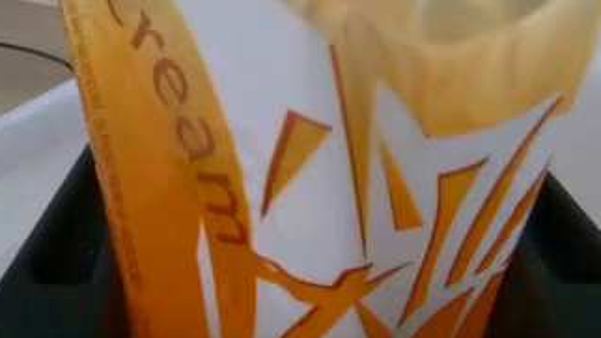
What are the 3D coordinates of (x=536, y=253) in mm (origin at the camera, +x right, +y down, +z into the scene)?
(33, 12, 89)

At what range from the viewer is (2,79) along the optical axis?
0.342 meters

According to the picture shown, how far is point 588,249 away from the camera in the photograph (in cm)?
8.8

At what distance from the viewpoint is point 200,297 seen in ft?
0.249

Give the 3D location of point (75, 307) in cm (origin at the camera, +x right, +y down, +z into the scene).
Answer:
(-2.8, 1.7, 7.6)

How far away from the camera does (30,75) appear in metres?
0.347

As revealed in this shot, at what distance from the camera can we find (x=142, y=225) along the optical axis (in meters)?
0.074

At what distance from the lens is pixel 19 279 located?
0.078m

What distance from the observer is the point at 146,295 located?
7.9cm

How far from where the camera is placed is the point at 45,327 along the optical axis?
0.238 ft

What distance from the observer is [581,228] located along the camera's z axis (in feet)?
0.297
